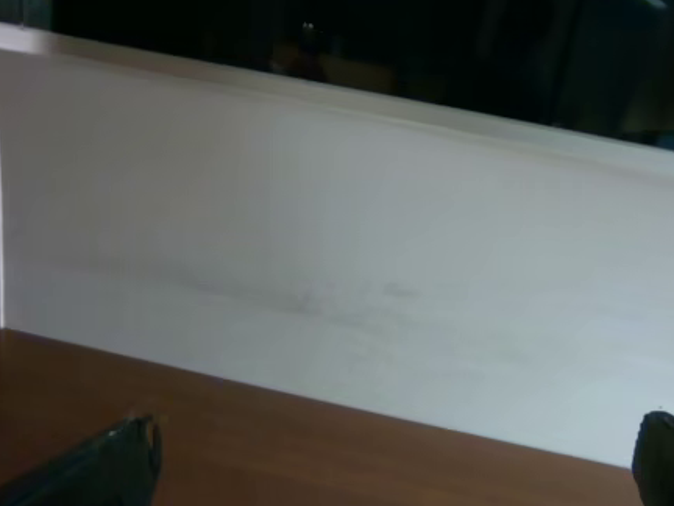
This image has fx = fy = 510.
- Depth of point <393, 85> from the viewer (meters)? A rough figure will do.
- 0.65 m
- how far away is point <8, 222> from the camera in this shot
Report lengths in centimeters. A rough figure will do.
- 70 cm
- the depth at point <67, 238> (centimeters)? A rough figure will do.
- 69 cm
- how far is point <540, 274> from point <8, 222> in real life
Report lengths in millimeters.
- 670 mm
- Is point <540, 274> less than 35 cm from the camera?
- no
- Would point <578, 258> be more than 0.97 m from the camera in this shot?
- no
